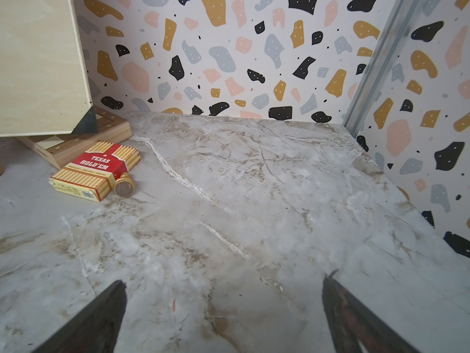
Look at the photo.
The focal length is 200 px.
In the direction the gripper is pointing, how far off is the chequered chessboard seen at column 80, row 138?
Roughly 0.222 meters

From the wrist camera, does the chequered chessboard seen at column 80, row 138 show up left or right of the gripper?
Left

